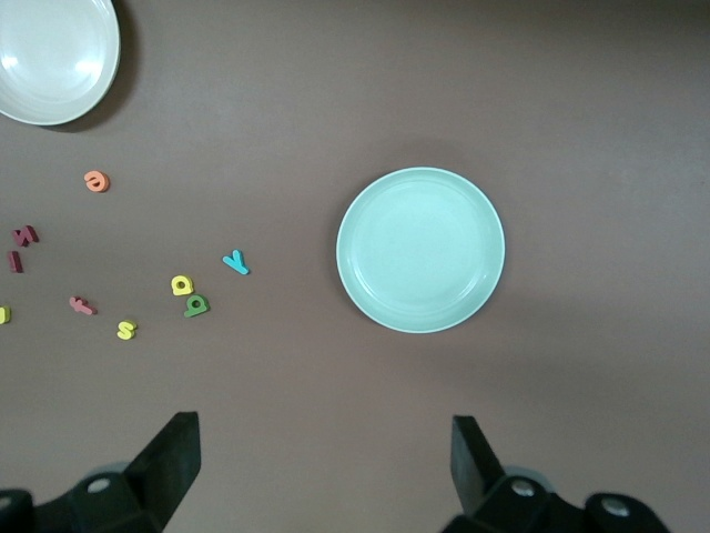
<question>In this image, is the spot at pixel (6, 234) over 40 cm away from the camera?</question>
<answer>yes</answer>
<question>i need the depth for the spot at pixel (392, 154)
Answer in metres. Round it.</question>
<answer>0.52 m</answer>
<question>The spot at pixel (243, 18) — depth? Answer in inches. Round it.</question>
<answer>20 in</answer>
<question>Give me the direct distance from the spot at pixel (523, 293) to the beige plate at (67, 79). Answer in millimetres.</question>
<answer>617 mm</answer>
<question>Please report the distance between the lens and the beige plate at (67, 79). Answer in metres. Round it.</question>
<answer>0.51 m</answer>
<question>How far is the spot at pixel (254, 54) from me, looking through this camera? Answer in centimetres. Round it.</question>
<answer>50 cm</answer>
